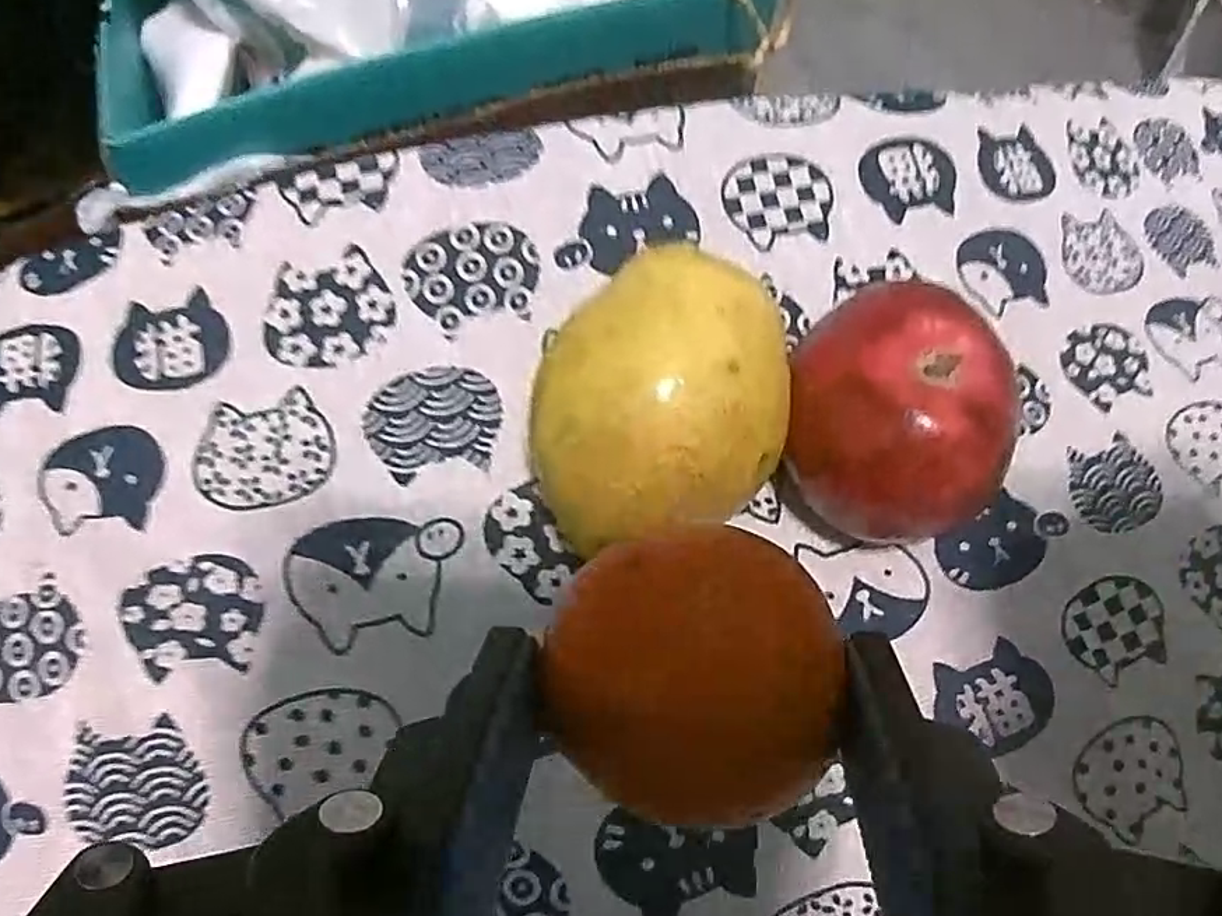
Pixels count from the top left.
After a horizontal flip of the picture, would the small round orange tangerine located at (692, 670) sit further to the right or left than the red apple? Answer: right
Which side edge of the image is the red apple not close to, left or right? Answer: left
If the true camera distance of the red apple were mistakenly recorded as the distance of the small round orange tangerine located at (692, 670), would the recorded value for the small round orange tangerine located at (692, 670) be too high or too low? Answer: too high
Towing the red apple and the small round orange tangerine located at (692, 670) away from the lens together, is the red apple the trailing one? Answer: no
